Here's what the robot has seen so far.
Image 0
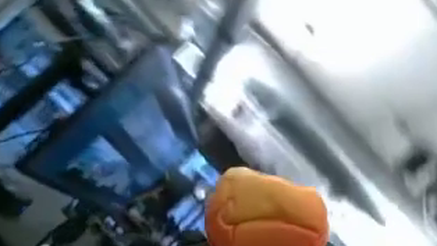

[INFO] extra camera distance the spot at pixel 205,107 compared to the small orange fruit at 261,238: 4.2 metres
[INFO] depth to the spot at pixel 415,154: 3.7 metres
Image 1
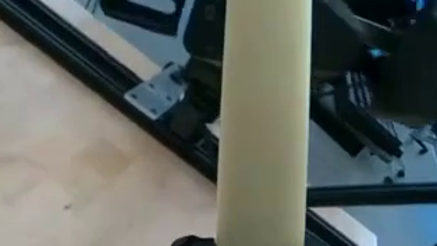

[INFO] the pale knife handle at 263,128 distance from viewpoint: 0.1 metres
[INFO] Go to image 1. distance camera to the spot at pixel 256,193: 0.1 metres
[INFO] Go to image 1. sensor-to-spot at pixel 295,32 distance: 0.1 metres
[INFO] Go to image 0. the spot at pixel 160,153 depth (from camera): 1.3 metres
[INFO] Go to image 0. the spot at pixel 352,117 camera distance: 4.0 metres
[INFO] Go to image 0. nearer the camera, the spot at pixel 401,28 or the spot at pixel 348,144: the spot at pixel 401,28
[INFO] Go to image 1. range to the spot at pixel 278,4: 0.1 metres
